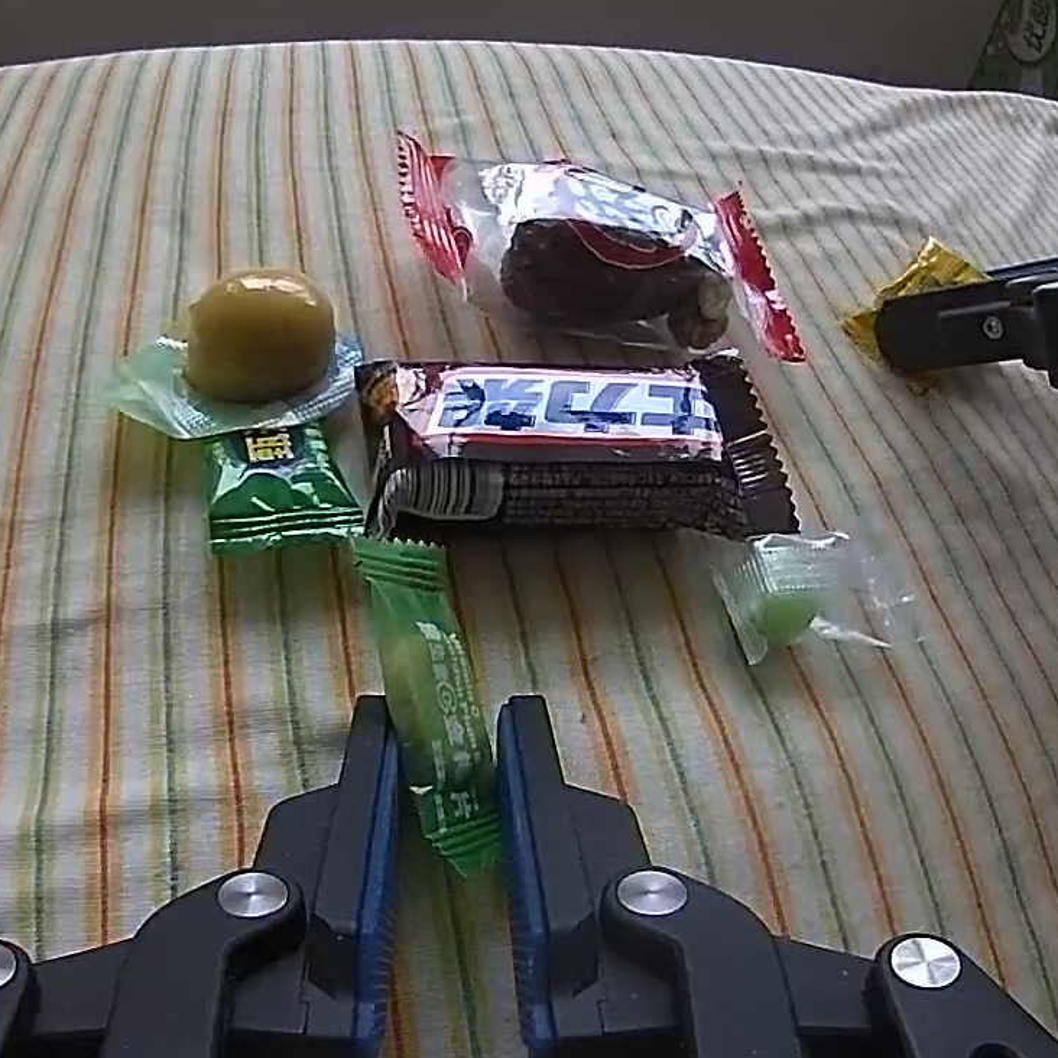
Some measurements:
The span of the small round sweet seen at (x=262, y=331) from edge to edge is 2.7 cm.
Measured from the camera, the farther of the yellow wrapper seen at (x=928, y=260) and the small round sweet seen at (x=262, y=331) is the yellow wrapper.
